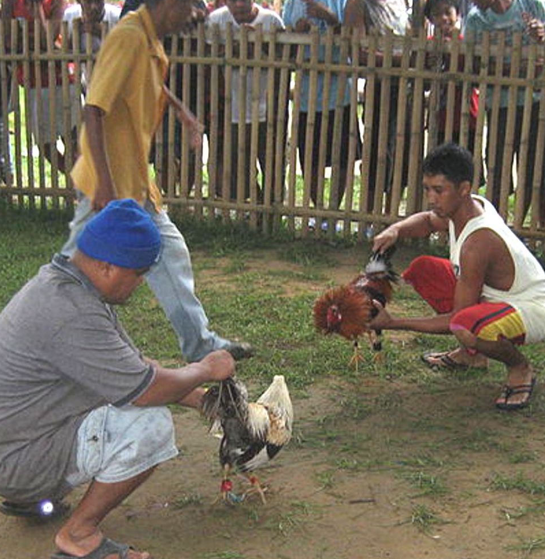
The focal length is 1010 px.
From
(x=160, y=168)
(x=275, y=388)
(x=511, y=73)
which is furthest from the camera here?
(x=160, y=168)

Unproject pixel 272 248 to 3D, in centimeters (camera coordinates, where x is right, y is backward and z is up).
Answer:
(0, -817, 25)

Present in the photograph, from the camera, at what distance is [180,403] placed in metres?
3.96

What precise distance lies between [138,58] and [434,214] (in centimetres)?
183

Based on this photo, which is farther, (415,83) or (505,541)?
(415,83)

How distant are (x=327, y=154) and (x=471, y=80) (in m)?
1.44

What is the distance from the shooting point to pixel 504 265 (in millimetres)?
4944

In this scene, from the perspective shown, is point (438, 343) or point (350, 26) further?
point (350, 26)

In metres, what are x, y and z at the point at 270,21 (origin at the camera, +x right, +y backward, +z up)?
(-0.02, -8.69, 2.23)

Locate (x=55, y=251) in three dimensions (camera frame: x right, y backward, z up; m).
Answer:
(-1.72, -7.98, 0.23)

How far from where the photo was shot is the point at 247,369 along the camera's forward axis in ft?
18.2

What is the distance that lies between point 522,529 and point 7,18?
713 centimetres

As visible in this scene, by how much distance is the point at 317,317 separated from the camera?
5413 mm

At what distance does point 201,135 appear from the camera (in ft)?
19.0

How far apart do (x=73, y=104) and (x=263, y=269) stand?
2644 millimetres

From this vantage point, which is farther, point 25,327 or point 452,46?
point 452,46

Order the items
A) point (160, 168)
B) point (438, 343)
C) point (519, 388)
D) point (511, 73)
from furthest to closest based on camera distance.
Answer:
point (160, 168), point (511, 73), point (438, 343), point (519, 388)

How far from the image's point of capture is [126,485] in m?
3.52

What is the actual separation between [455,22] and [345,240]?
2072 mm

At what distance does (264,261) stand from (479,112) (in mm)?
1977

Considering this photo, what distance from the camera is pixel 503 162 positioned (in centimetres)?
763

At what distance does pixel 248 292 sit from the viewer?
6.99 metres

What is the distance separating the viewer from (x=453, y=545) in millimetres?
3756
